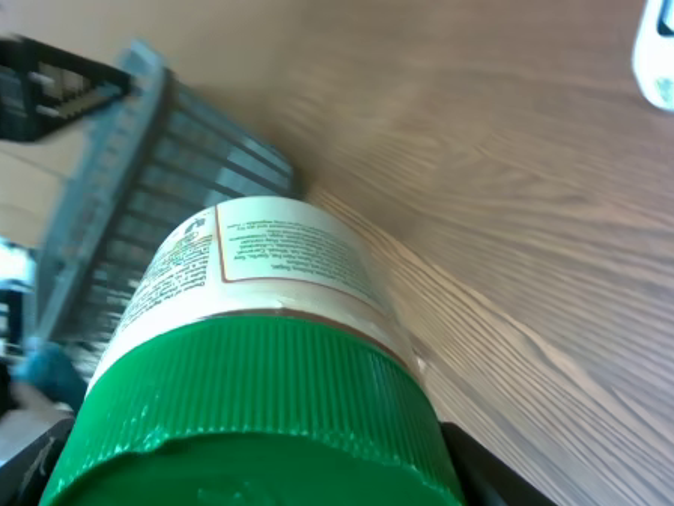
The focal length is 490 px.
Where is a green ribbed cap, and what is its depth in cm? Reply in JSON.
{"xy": [256, 437], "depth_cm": 6.0}
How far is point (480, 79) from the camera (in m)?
0.542
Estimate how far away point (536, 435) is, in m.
0.388
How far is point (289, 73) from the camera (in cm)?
90.5
